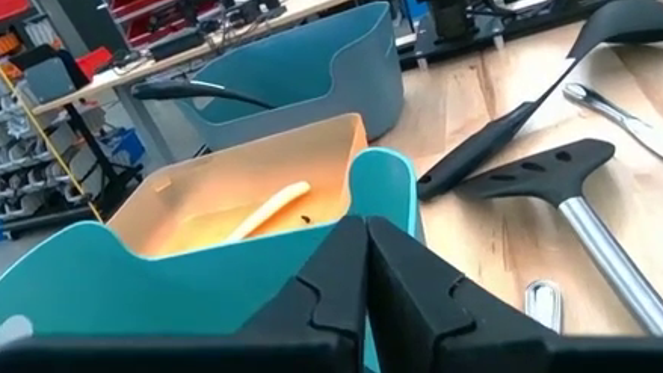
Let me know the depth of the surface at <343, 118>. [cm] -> 49.6cm
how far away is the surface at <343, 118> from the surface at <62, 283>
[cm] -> 29.2cm
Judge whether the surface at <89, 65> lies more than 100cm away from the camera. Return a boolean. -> true
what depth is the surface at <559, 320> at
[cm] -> 29.0cm
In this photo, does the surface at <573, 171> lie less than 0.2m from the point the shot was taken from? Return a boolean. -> false
